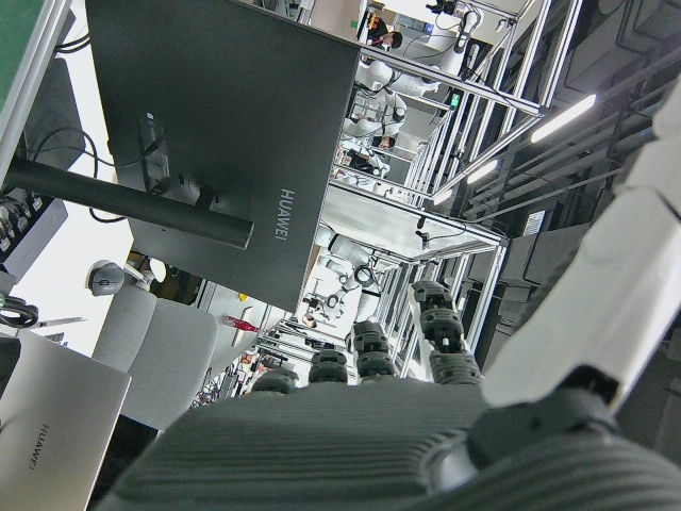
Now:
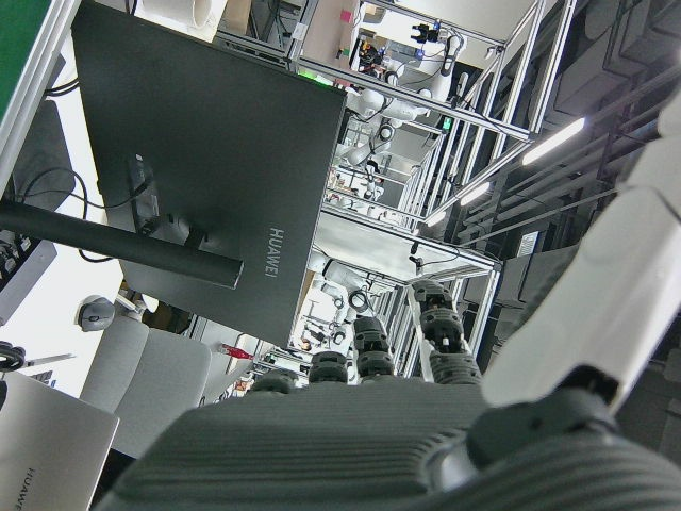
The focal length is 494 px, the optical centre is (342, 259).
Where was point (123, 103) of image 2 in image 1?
[135, 59]
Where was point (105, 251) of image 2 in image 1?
[116, 210]
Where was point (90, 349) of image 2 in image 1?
[101, 314]
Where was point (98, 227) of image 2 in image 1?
[108, 185]
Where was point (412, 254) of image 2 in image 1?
[418, 229]
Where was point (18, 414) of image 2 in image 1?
[32, 372]
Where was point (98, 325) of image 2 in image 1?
[108, 289]
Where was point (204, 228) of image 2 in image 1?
[214, 189]
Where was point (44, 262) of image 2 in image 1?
[55, 223]
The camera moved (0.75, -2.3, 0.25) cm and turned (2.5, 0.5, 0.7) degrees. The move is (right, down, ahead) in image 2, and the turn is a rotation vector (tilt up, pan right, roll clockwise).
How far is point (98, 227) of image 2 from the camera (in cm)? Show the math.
In image 1: (108, 185)
Lens distortion: small
Corrected for the turn = (108, 185) rotated by (-2.5, -0.5, -0.7) degrees = (103, 210)
Parallax in y = 210 - 227 = -17 px
Pixels from centre = 210 - 259 = -49 px
Depth = (focal length · move down - pixels from centre · move ahead) / parallax = (494 · (-2.3) - (-49) · 0.25) / (-17) = (-1136.2 - (-12.25)) / (-17) = -1123.95 / (-17) = 66.1 cm
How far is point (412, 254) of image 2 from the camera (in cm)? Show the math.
In image 1: (418, 229)
Lens distortion: small
Corrected for the turn = (418, 229) rotated by (-2.5, -0.5, -0.7) degrees = (413, 250)
Parallax in y = 250 - 254 = -4 px, too small to triangulate
Depth ≈ 226.6 cm
